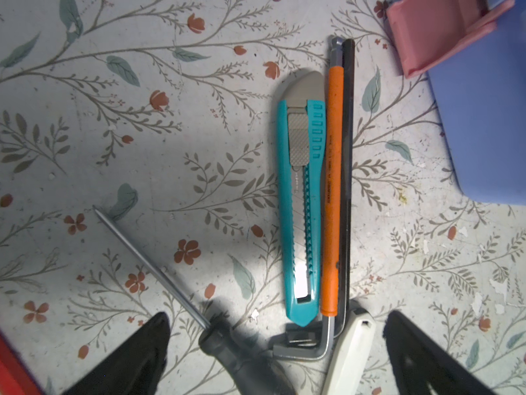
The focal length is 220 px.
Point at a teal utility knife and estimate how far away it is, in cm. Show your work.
Position in the image: (301, 104)
Opposite edges: (279, 199), (321, 199)
Apparent size = 321 − 279 = 42 px
Real size ≈ 2.9 cm
Distance from the camera = focal length × real size ÷ apparent size = 220 × 2.9 ÷ 42 = 15.2 cm
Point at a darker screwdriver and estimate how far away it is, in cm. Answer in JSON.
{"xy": [260, 377], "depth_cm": 13.6}
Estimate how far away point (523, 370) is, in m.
0.194
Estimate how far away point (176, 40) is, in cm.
14.4
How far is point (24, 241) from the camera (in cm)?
13.3
